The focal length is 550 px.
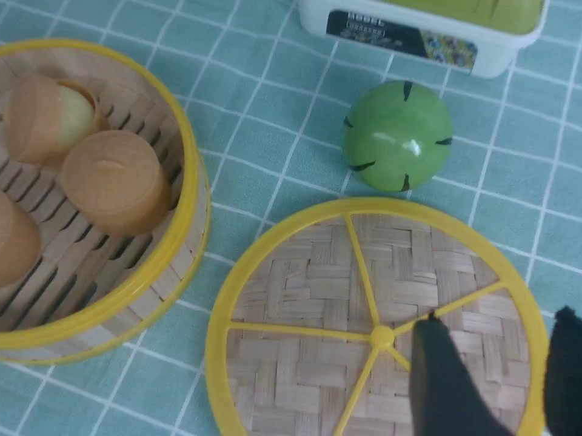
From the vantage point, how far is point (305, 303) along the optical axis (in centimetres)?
36.3

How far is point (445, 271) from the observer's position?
14.68 inches

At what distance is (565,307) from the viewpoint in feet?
1.266

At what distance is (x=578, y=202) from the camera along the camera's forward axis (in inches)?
16.58

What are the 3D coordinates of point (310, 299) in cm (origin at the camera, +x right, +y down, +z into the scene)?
(1.3, 5.4, 36.4)

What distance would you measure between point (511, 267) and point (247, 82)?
0.852 feet

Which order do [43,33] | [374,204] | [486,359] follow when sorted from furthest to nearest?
[43,33], [374,204], [486,359]

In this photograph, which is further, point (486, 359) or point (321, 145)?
point (321, 145)

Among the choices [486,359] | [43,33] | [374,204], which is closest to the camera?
[486,359]

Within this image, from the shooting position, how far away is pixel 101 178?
352 millimetres

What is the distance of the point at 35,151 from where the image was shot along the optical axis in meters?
0.385

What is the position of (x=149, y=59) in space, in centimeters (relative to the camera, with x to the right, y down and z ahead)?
(-12.5, -14.0, 48.7)

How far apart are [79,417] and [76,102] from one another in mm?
219

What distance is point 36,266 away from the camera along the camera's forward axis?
14.89 inches

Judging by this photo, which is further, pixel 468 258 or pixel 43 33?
pixel 43 33

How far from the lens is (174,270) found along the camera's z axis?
364 mm

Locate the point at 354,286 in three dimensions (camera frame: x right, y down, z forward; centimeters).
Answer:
(4.2, 4.6, 36.4)

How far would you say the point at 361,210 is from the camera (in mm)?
402

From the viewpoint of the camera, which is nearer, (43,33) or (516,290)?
(516,290)

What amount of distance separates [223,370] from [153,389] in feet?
0.177

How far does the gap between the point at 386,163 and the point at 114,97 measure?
0.698 ft

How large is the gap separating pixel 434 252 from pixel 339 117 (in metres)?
0.144

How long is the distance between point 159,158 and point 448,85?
0.808 ft
